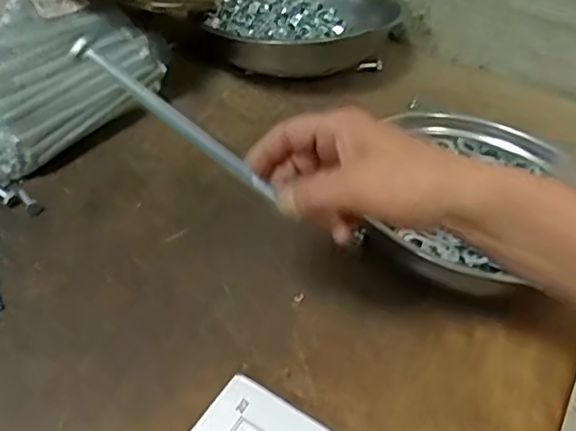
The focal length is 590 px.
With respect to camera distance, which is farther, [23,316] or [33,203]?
[33,203]

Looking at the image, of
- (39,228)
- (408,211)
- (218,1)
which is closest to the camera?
(408,211)

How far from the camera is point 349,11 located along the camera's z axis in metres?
0.809

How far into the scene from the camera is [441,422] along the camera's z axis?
1.301 feet

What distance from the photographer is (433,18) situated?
784 mm

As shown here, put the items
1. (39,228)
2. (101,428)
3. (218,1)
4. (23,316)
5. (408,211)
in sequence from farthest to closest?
(218,1)
(39,228)
(23,316)
(101,428)
(408,211)

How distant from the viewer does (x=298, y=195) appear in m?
0.346

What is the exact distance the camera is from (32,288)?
447 millimetres

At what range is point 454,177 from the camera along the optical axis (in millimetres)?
323

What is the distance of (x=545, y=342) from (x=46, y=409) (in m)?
0.352

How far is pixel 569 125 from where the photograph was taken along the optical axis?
72.4 cm

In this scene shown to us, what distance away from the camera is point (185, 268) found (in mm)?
472

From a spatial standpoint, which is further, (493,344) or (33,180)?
(33,180)

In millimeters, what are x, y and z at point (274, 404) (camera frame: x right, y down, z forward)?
(-9, 121, 379)

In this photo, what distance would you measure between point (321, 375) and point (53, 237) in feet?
0.818

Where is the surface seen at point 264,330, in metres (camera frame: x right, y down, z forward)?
(-0.017, 0.085, 0.435)

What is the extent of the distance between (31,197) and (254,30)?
34.6cm

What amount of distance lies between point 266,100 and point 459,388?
383 mm

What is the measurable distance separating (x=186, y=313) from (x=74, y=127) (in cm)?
22.0

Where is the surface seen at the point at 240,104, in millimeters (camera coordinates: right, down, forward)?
(-54, -126, 656)

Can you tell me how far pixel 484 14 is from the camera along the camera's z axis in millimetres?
749

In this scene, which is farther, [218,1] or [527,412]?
[218,1]

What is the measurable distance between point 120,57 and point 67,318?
0.904 ft
